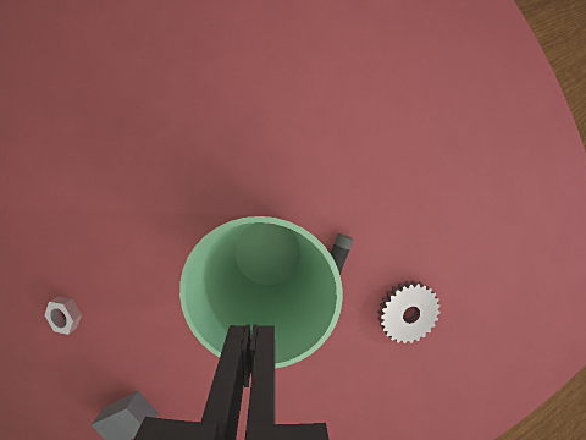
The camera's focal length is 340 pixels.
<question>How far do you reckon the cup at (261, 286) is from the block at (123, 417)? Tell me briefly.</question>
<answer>Looks like 193 millimetres.</answer>
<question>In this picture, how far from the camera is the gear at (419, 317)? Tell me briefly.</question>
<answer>Roughly 278 millimetres from the viewpoint.</answer>
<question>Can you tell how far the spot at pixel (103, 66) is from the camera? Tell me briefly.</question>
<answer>253 millimetres from the camera.</answer>
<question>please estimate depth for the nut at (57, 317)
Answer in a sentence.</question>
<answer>Its depth is about 273 millimetres.</answer>
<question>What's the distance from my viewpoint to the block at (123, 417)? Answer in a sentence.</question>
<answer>I'd estimate 261 millimetres.</answer>
